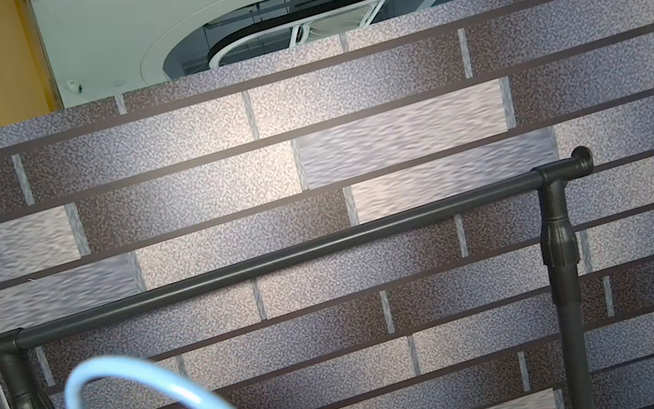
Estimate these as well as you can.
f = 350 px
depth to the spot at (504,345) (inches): 26
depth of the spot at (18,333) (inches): 11
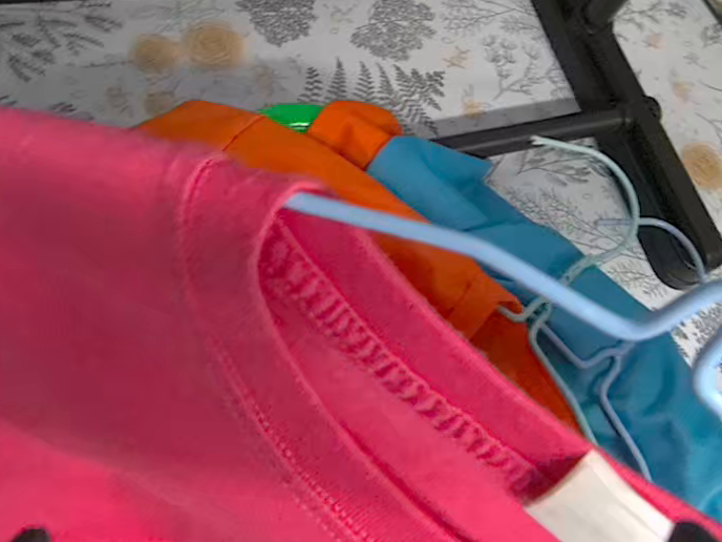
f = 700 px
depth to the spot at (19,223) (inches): 7
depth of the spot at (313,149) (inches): 13
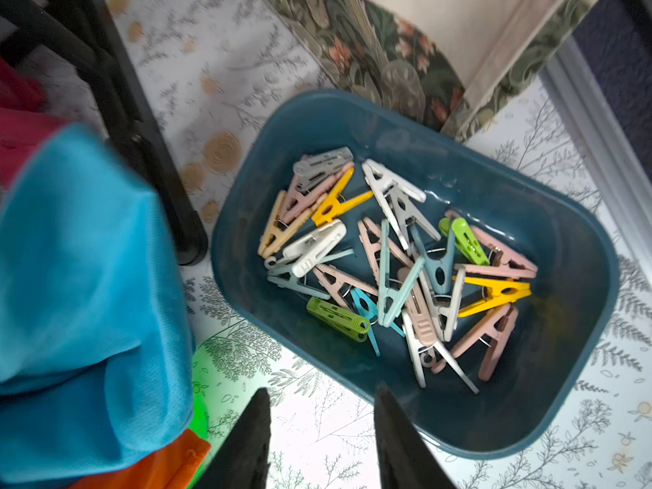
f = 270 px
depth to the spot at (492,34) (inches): 5
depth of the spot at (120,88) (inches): 10
